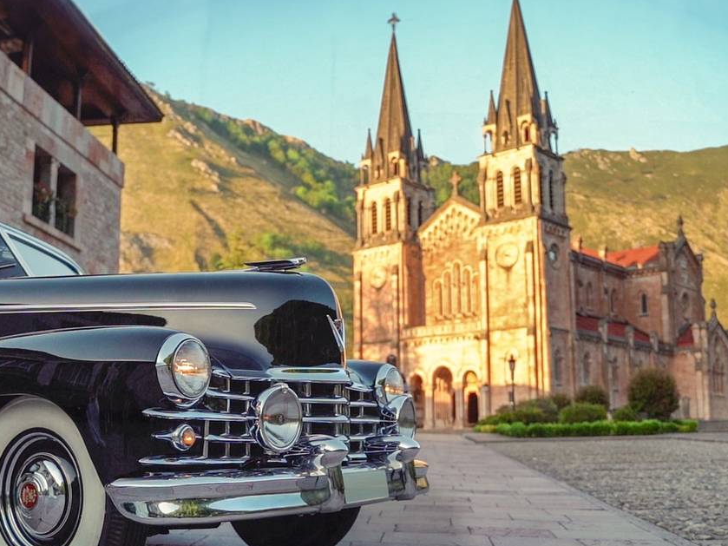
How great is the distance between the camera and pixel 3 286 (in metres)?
4.19

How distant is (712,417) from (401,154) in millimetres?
29558

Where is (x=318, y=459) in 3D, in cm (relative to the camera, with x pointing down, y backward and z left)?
(86, -373, 21)

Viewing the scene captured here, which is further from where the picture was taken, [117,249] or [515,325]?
[515,325]

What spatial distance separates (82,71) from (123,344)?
55.9 ft

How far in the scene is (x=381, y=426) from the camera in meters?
4.72

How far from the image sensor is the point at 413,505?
788 cm

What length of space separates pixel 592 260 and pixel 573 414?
1086 inches

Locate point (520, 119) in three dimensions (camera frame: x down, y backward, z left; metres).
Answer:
(-9.94, -52.72, -10.11)

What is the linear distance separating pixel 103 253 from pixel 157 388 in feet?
56.0

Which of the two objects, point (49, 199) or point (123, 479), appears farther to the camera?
point (49, 199)

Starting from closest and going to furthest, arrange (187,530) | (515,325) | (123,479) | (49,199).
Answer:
(123,479)
(187,530)
(49,199)
(515,325)

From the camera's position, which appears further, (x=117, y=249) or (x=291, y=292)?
(x=117, y=249)

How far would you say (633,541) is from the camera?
5.73m

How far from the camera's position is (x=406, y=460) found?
4.53 metres

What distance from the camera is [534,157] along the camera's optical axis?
5138 cm

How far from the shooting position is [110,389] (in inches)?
134

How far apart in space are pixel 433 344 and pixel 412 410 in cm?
4857

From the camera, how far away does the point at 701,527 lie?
21.4ft

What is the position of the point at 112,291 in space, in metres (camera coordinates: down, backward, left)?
(0.09, -4.11, 1.28)

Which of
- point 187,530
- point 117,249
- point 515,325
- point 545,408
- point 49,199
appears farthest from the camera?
point 515,325

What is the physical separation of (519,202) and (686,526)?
152ft

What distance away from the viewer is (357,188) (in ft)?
195
